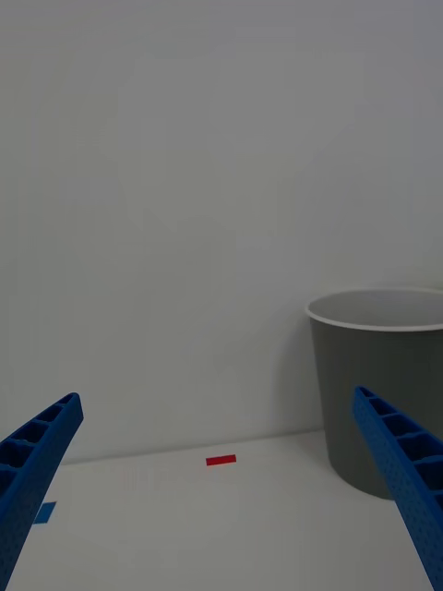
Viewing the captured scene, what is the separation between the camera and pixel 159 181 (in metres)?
0.505

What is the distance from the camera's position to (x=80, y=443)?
0.576 m

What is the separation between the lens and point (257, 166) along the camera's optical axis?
511 mm

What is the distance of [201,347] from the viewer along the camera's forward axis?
55.8cm

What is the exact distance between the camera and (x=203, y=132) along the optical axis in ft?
1.631

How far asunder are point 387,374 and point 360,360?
0.031 metres

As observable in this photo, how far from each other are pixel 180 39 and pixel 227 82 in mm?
81

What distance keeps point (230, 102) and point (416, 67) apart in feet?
0.881

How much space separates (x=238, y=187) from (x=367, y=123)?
0.675ft

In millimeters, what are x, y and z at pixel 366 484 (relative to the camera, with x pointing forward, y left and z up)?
(451, -184, -234)

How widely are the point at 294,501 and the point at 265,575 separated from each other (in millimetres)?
108

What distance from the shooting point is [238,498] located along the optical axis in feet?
1.569

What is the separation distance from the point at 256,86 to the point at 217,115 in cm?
6.6

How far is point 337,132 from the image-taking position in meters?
0.511

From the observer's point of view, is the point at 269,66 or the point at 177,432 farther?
the point at 177,432

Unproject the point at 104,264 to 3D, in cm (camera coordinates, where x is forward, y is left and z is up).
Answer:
(52.1, 16.6, 4.7)

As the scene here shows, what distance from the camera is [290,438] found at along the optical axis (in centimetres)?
59.7

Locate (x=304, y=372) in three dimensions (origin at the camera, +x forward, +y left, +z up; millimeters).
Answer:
(580, -134, -120)

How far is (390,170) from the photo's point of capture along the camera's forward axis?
52.8 centimetres
